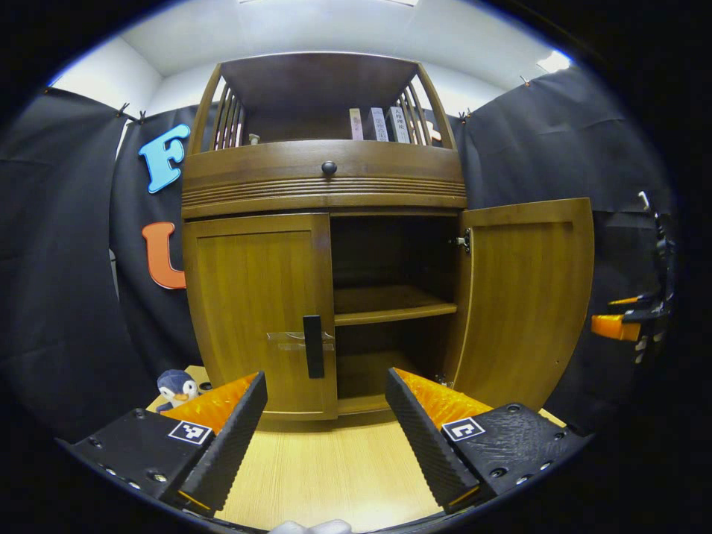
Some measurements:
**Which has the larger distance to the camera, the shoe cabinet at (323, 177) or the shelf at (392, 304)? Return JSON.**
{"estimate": "shelf"}

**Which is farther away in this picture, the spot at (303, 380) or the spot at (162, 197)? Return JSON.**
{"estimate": "spot at (162, 197)"}

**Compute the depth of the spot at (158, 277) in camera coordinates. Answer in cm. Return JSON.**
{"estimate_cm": 67.5}

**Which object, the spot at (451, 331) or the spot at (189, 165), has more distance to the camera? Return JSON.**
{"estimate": "spot at (451, 331)"}

